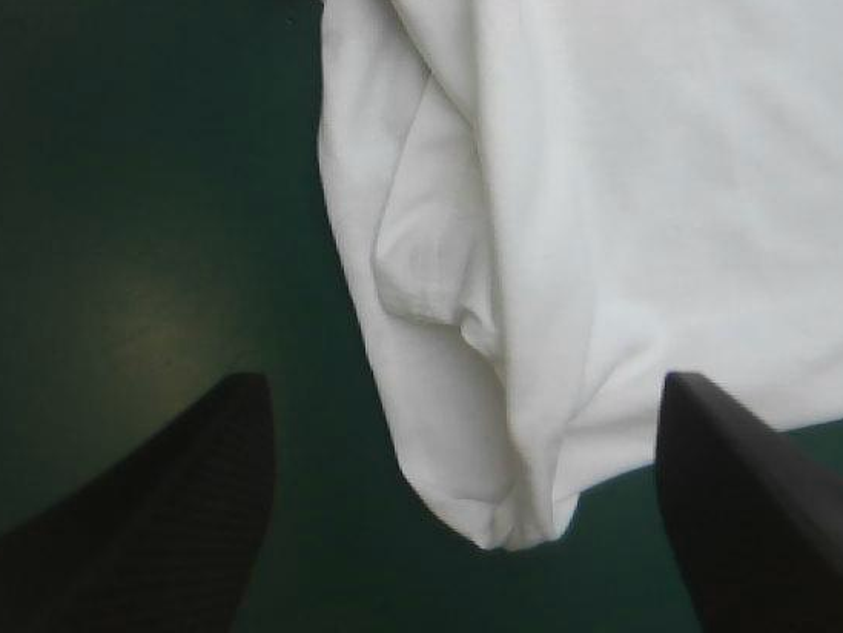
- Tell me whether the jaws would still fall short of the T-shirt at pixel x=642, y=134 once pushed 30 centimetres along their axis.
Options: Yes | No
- No
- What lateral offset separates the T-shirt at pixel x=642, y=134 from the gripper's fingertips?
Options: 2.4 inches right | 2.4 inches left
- 2.4 inches right
